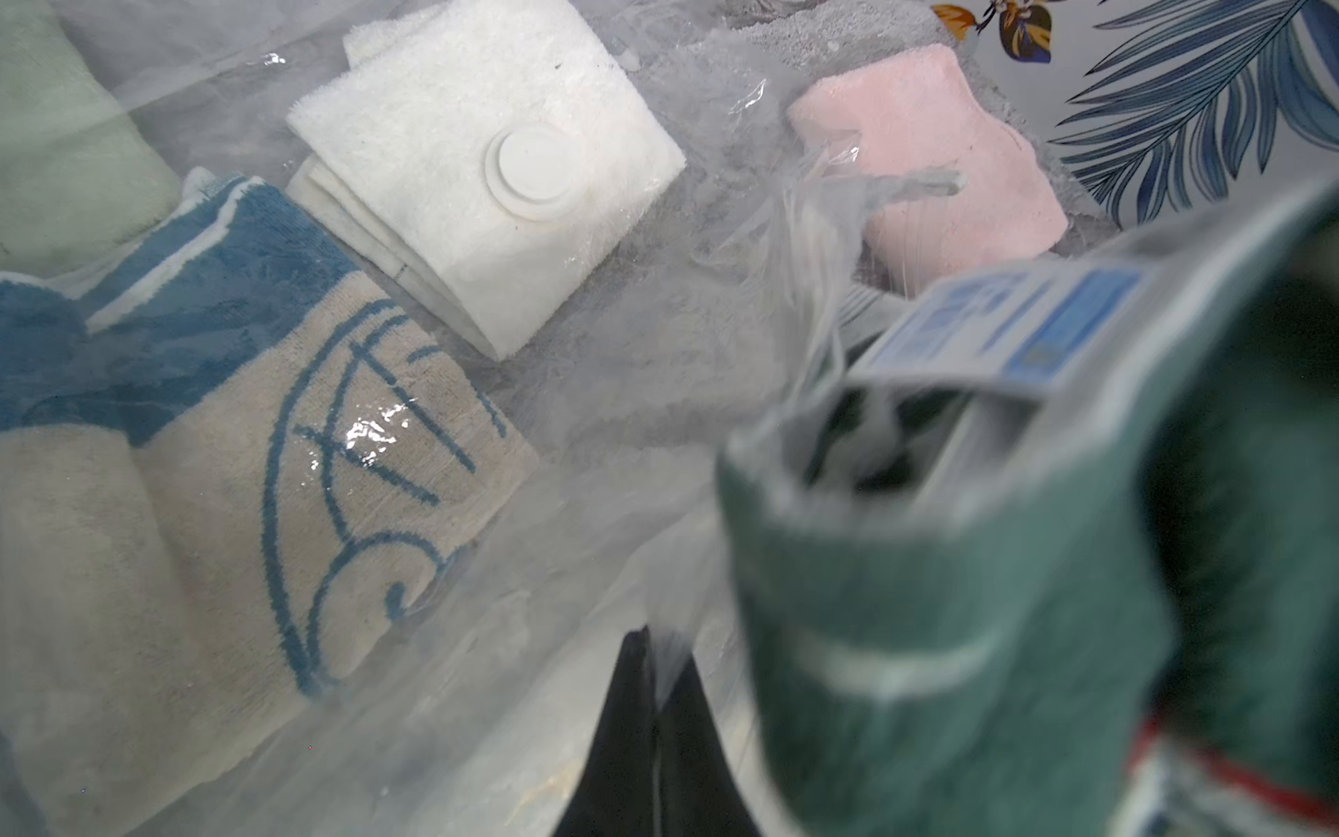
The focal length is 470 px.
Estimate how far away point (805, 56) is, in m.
0.37
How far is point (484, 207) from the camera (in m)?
0.26
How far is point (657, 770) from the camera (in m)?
0.07
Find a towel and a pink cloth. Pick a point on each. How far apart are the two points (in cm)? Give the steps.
Towel: pixel (429, 181), depth ≈ 25.6 cm
Pink cloth: pixel (904, 100), depth ≈ 37.0 cm
Difference in the image plane ≈ 33.7 cm
Depth difference = 37.0 - 25.6 = 11.4 cm
Total distance = √(difference in the image plane² + depth difference²) = √(33.7² + 11.4²) = 35.6 cm
